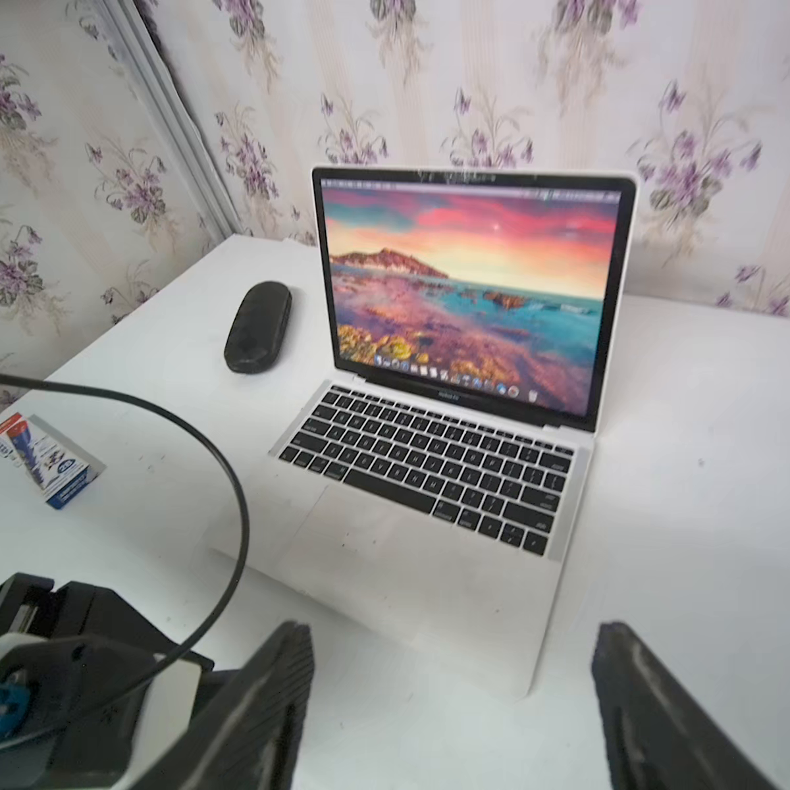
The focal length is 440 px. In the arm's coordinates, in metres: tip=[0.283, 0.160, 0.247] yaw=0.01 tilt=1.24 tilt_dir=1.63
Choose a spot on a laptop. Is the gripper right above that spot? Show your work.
Laptop: pixel (415, 489)
Spot straight below the gripper: (506, 783)
Offset right in the picture ≈ -0.064 m
Offset up in the picture ≈ 0.195 m
Picture right, in the arm's axes = (cos(yaw), sin(yaw)) = (cos(0.01), sin(0.01)) = (1.000, 0.010)
Picture up, in the arm's axes = (-sin(yaw), cos(yaw)) = (-0.010, 1.000)
Move = offset right × picture right + offset up × picture up = -0.064 × (1.000, 0.010) + 0.195 × (-0.010, 1.000) = (-0.066, 0.194) m
Goal = tip + move = (0.283, 0.160) + (-0.066, 0.194) = (0.217, 0.354) m
Length of the move = √((-0.066)² + 0.194²) = 0.205 m
Lined up (within 0.02 m)? 0.205 ≥ 0.02, so no
